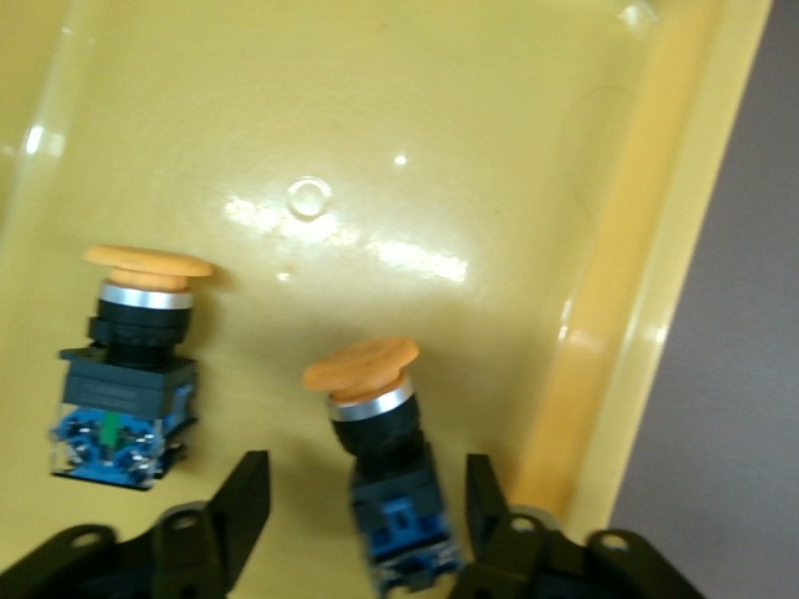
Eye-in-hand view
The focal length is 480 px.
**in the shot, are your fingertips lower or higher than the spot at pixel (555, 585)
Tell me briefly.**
In the shot, the fingertips appear higher than the spot at pixel (555, 585).

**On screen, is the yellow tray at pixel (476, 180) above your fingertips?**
Yes.

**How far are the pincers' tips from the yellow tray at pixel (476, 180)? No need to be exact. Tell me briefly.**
The gap is 0.11 m.

